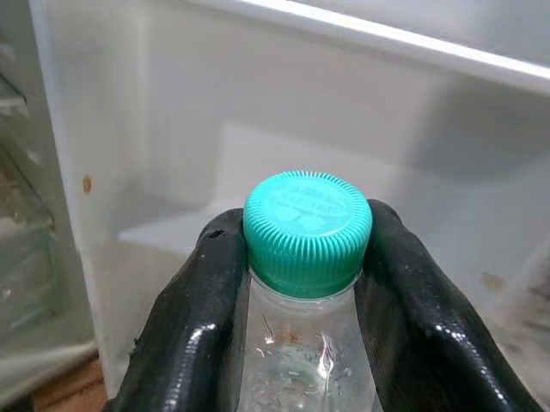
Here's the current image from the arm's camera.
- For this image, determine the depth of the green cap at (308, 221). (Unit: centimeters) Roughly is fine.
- Close to 8 cm.
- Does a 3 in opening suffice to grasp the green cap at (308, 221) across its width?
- yes
